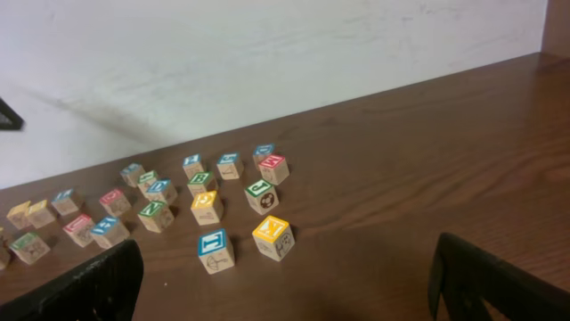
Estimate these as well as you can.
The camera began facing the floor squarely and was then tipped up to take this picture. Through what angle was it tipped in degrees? 59 deg.
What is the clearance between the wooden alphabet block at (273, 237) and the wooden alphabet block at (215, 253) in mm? 24 mm.
